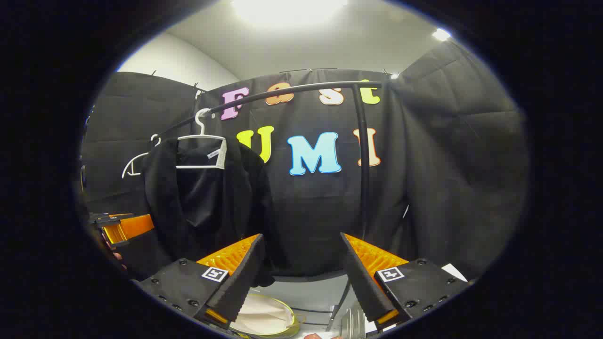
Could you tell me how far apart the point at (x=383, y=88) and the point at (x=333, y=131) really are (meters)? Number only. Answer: 0.610
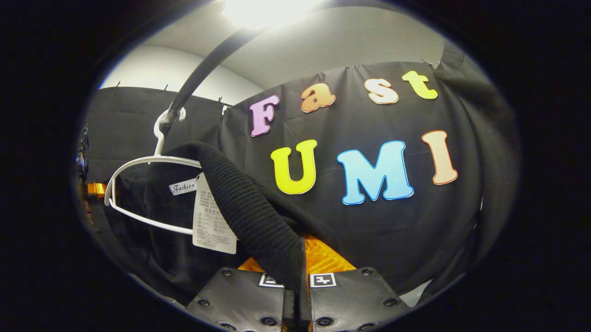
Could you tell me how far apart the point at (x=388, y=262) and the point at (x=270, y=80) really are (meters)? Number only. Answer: 3.045
